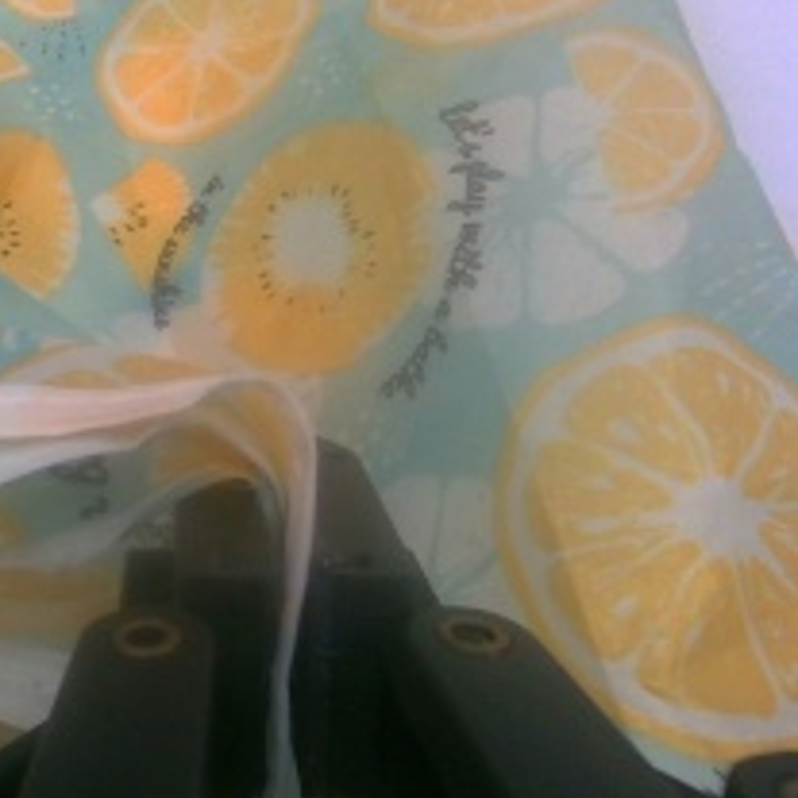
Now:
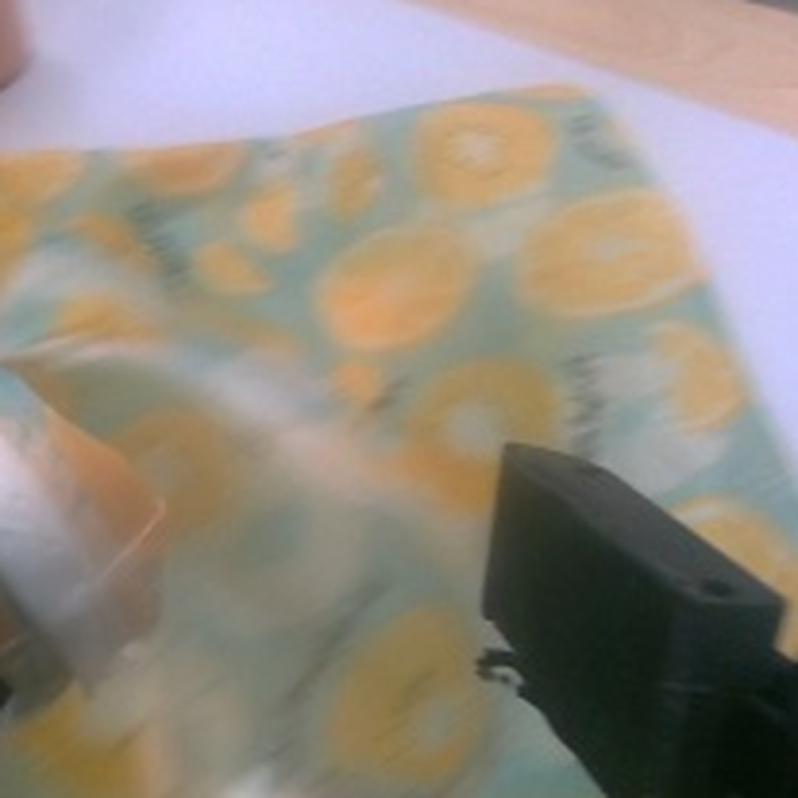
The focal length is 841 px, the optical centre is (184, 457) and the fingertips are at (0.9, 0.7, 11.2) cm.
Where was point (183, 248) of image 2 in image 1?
out of view
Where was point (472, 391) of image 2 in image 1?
[308, 176]
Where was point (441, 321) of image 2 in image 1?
[269, 80]
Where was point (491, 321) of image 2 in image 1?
[337, 66]
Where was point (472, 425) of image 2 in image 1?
[310, 230]
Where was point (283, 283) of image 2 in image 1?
[54, 63]
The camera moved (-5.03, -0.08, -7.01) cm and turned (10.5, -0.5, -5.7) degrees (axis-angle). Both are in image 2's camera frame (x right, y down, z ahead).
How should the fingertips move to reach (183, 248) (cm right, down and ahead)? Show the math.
Match in image 1: out of view, so can't triangulate
Depth by eye ~ 27.0 cm
Right of the camera = (x - centre x) * depth / focal length = (183 - 184) * 27.0 / 841 = 0.0 cm
Down from the camera = (y - centre y) * depth / focal length = (248 - 457) * 27.0 / 841 = -6.7 cm
Offset = (right, down, depth) - fingertips = (0.0, -6.7, 27.0) - (0.9, 0.7, 11.2) = (-0.9, -7.4, 15.8) cm
Between the fingers? no
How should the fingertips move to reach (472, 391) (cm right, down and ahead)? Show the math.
Match in image 1: (308, 176)
Lens distortion: small
Corrected for the turn = (308, 176) rotated by (-10.5, 0.5, 5.7) degrees = (329, 352)
Shift in x = 329 - 472 = -143 px
Pixels from centre = 329 - 184 = 145 px
Depth = (focal length * move right - pixels from centre * move ahead) / shift = (841 * (-5.03) - 145 * (-7.01)) / (-143) = (-4230.23 - (-1016.45)) / (-143) = -3213.78 / (-143) = 22.5 cm
Right of the camera = (x - centre x) * depth / focal length = (472 - 184) * 22.5 / 841 = 7.7 cm
Down from the camera = (y - centre y) * depth / focal length = (391 - 457) * 22.5 / 841 = -1.8 cm
Offset = (right, down, depth) - fingertips = (7.7, -1.8, 22.5) - (0.9, 0.7, 11.2) = (6.8, -2.5, 11.3) cm
Between the fingers? no
